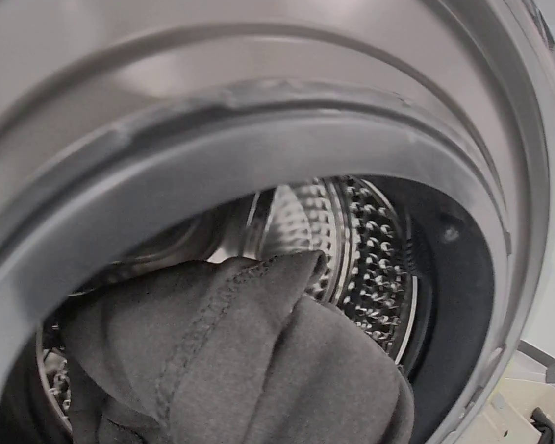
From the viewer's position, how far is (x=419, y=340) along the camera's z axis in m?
0.204

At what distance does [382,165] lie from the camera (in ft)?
0.233

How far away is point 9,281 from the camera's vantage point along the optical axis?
0.114 ft

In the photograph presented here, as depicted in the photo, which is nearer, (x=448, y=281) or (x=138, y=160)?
(x=138, y=160)

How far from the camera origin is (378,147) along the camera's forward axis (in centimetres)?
7.0

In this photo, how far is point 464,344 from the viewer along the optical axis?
156 millimetres

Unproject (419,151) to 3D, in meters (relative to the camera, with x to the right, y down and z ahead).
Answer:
(0.045, -0.023, 0.077)

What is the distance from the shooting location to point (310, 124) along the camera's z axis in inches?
2.37

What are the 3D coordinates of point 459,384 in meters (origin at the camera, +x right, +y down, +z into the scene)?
(0.151, 0.118, 0.154)

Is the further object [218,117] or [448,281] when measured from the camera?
[448,281]

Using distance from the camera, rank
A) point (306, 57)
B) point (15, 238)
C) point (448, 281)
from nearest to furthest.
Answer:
point (15, 238) → point (306, 57) → point (448, 281)

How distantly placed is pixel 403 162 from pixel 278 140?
4.1cm

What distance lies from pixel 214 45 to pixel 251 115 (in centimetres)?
1.9

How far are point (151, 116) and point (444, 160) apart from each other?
9.0 centimetres

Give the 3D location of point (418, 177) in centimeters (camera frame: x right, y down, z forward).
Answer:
(4.4, -1.5, 7.8)

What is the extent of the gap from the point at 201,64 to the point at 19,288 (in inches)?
2.46

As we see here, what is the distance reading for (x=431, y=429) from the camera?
159 millimetres

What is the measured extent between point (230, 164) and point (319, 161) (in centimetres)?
2.2

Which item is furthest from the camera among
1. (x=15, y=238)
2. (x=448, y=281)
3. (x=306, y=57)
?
(x=448, y=281)

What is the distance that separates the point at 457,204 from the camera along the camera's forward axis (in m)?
0.090

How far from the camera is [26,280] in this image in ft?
0.119
